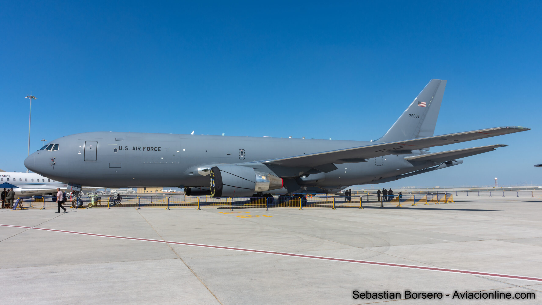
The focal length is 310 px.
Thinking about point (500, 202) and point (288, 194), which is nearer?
point (288, 194)

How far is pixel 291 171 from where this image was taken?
19391 millimetres

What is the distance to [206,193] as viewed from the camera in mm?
21109

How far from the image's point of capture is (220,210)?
16516 millimetres

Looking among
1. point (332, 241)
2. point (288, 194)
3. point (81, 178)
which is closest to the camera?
point (332, 241)

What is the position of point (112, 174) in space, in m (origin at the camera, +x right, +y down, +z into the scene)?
(-9.04, 1.26, 17.84)

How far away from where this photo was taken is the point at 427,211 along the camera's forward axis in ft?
55.2

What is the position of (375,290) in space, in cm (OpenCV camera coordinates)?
(134, 177, 400)

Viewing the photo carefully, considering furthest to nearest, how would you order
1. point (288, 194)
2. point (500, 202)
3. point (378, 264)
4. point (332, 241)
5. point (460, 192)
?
1. point (460, 192)
2. point (500, 202)
3. point (288, 194)
4. point (332, 241)
5. point (378, 264)

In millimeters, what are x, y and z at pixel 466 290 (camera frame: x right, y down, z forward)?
(2496, 1765, 3982)

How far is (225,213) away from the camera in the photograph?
48.4 ft

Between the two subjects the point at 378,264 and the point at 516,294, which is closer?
the point at 516,294

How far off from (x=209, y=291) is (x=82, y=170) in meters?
16.6

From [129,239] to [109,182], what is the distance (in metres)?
12.1

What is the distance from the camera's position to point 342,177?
2298 centimetres

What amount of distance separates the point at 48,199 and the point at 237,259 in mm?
38900

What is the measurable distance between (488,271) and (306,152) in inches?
687

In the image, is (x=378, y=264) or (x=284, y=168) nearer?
(x=378, y=264)

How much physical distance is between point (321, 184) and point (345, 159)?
4625 mm

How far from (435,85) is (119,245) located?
79.9 feet

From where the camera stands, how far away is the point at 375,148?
1591 cm

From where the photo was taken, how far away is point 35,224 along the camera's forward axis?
10.6m

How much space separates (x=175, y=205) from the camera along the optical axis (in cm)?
2095
